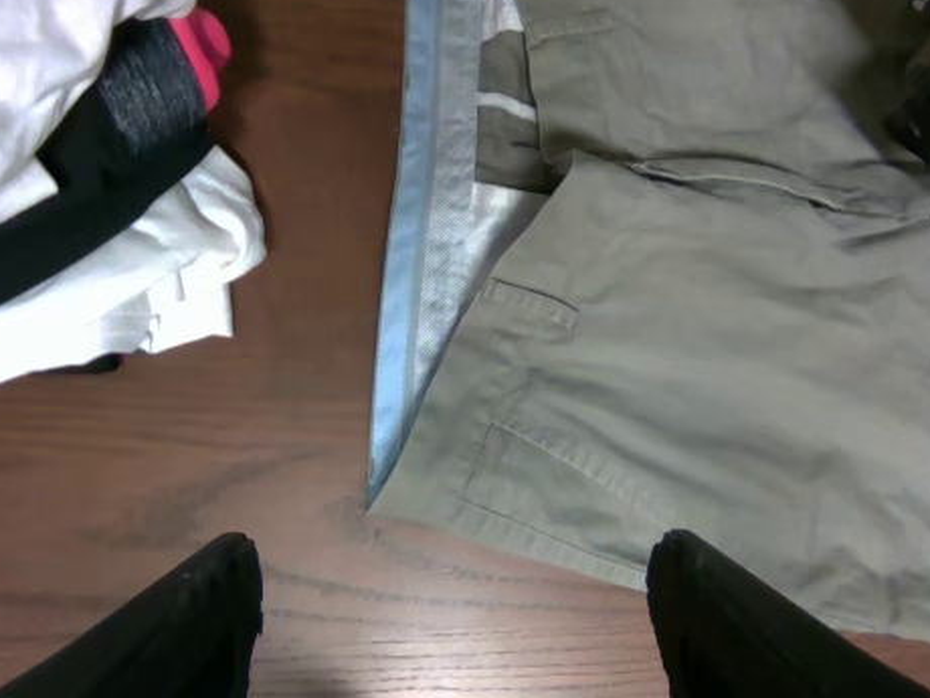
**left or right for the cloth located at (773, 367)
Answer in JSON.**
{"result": "right"}

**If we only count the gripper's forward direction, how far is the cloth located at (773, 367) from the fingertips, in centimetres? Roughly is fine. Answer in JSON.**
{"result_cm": 24}

